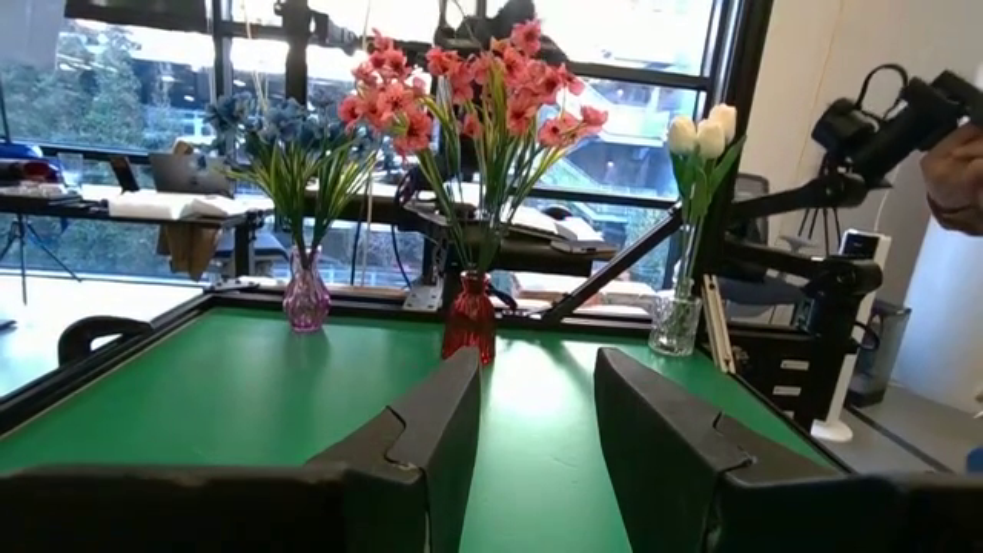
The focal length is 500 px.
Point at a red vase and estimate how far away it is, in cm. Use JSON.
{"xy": [470, 320], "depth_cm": 60.0}
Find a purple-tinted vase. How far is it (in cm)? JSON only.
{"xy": [304, 292], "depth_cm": 65.6}
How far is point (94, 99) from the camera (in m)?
3.068
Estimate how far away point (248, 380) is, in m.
0.522
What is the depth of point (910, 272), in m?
3.023
